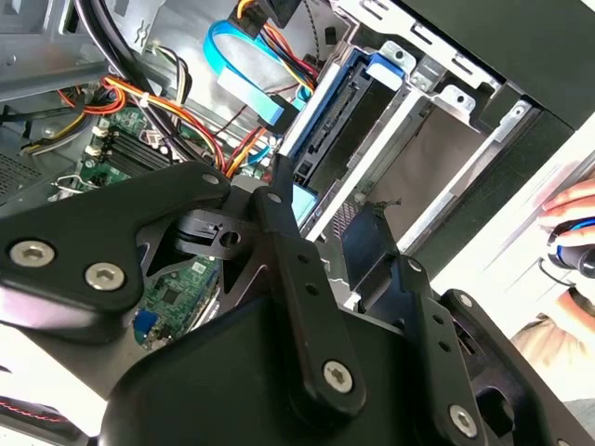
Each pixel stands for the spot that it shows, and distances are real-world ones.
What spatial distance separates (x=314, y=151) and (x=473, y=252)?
27.7 centimetres

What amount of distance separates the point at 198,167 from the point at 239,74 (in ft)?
0.203

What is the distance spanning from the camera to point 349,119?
0.183 m

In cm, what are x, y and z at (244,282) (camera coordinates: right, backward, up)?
(-1.4, -10.2, -1.7)

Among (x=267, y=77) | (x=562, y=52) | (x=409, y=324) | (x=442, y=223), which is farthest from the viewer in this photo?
(x=267, y=77)

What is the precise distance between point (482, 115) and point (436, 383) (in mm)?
132

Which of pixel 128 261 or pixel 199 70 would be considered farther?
pixel 199 70

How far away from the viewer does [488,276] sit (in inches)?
15.90

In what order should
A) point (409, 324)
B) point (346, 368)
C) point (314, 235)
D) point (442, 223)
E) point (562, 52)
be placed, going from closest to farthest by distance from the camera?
point (346, 368)
point (409, 324)
point (562, 52)
point (442, 223)
point (314, 235)

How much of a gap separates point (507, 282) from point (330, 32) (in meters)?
0.322

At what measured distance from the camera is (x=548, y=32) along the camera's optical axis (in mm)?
142

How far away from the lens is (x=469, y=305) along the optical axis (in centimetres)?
11.7

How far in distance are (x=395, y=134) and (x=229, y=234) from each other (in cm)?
26.0

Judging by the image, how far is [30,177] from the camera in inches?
12.30

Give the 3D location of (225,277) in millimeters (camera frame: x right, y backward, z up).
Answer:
(-22, -113, -17)

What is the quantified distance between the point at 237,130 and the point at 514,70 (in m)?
0.244

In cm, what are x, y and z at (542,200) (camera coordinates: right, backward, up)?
(24.3, -35.9, 2.0)

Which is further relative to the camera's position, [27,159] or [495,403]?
[27,159]

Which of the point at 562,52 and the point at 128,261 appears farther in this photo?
the point at 562,52

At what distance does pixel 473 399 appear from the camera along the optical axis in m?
0.073

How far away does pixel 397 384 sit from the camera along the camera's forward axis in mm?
76

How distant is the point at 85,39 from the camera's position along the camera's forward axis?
0.248 metres

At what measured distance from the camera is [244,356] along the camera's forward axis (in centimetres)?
6.6
